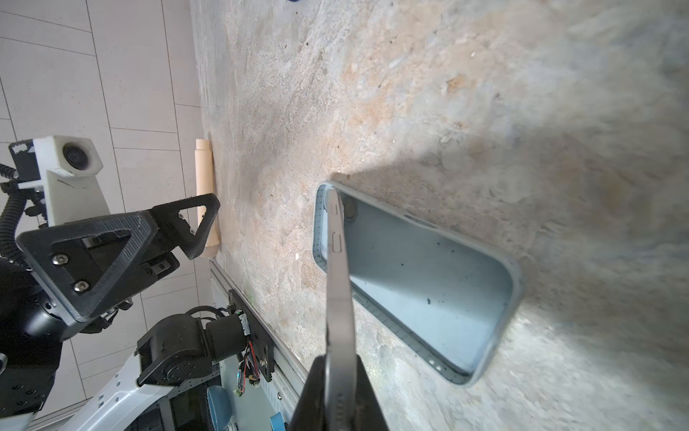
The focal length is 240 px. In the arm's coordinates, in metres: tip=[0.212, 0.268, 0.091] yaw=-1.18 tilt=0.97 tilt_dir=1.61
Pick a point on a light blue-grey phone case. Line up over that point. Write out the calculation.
Light blue-grey phone case: pixel (429, 276)
Where the gripper would land: (437, 310)
Gap right in the picture ~ -0.006 m
Gap up in the picture ~ 0.017 m
Picture right, in the arm's axes = (cos(yaw), sin(yaw)) = (cos(-1.18), sin(-1.18)) = (0.381, -0.925)
Picture up, in the arm's axes = (-sin(yaw), cos(yaw)) = (0.925, 0.381)
Move = gap right * picture right + gap up * picture up = -0.006 * (0.381, -0.925) + 0.017 * (0.925, 0.381) = (0.013, 0.012) m
Target = tip + move = (0.212, 0.268) + (0.013, 0.012) = (0.225, 0.280) m
Length of the move = sqrt(0.013**2 + 0.012**2) = 0.018 m
Lined up already (within 0.02 m)? 0.018 < 0.02, so yes
